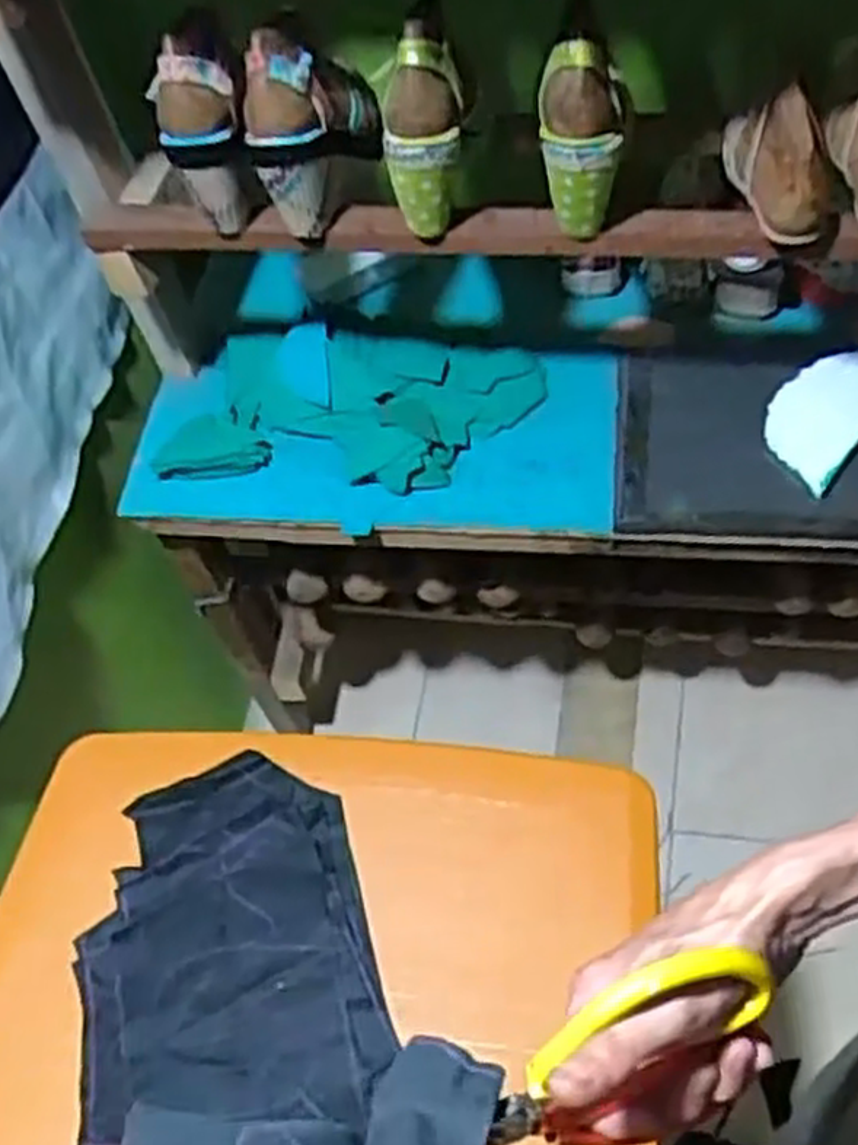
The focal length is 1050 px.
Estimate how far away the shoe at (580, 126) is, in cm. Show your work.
Edge pixels: (576, 35), (588, 241)
Physical size across the line of sight ≈ 16.5 cm
Size in pixels = √((588 − 576)² + (241 − 35)²) = 206 px
Depth = focal length × physical size / size in pixels = 1050 × 16.5 / 206 = 84.1 cm
